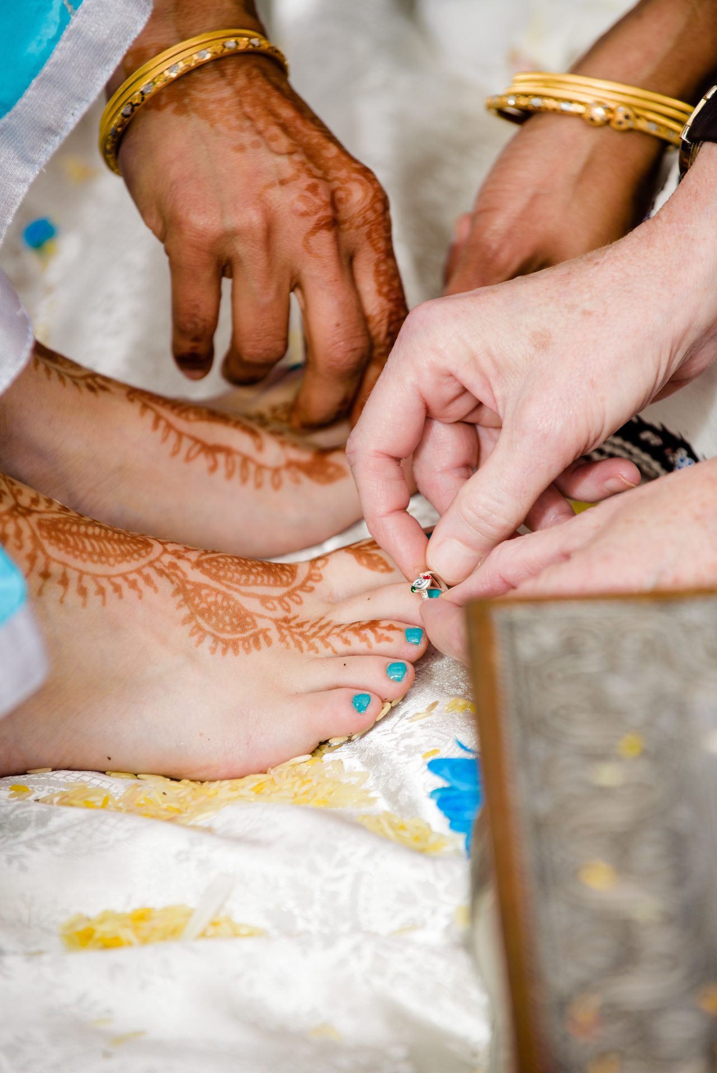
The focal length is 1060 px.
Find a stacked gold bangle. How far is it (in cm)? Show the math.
Position in the image: (593, 103)
Edges: (490, 96), (689, 116)
Apparent span = sqrt((689 - 490)^2 + (116 - 96)^2) = 200 px
Real span: about 6.5 cm
Depth = focal length * real span / apparent span = 1060 * 6.5 / 200 = 34.5 cm
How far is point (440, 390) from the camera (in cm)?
27.3
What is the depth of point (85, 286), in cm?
45.5
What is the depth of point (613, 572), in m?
0.22
